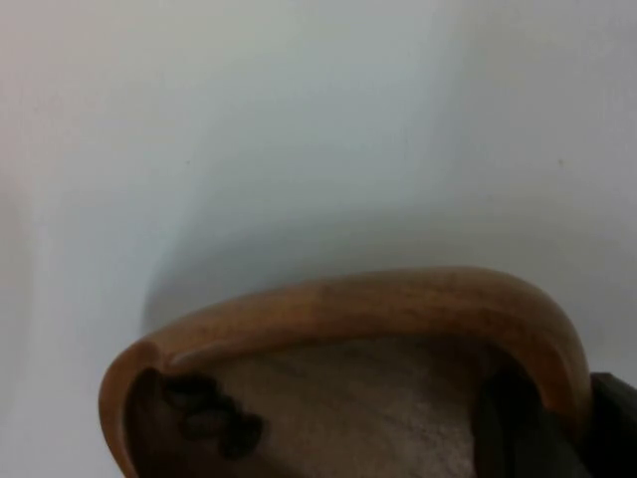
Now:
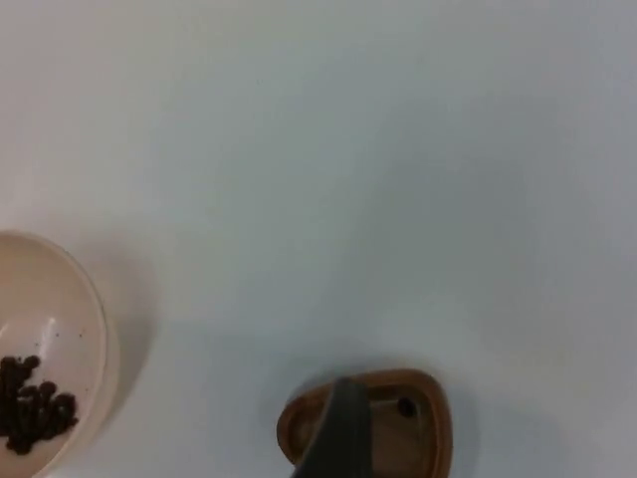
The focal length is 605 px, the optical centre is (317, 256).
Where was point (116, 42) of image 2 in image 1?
out of view
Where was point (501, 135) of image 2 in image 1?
out of view
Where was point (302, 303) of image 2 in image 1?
[148, 82]
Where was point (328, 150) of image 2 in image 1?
out of view
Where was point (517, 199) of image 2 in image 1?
out of view
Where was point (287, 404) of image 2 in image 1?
[153, 331]
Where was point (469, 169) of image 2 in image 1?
out of view
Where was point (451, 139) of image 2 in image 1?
out of view
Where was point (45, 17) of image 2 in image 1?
out of view
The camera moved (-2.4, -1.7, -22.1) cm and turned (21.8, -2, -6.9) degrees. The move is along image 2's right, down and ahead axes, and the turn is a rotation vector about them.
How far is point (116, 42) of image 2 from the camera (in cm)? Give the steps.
In image 1: out of view, so can't triangulate
Depth ≈ 45.2 cm
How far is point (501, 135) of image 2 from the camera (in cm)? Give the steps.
In image 1: out of view, so can't triangulate
Depth ≈ 39.0 cm
